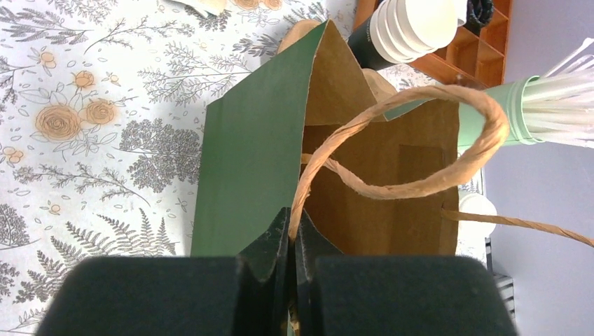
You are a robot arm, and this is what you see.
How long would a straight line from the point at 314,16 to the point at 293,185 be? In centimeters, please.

41.9 centimeters.

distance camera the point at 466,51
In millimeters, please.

591 millimeters.

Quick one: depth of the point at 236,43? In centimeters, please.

41.8 centimeters.

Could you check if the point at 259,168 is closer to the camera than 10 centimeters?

No.

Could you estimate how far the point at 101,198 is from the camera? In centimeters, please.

34.1 centimeters.

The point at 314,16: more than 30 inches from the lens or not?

No.

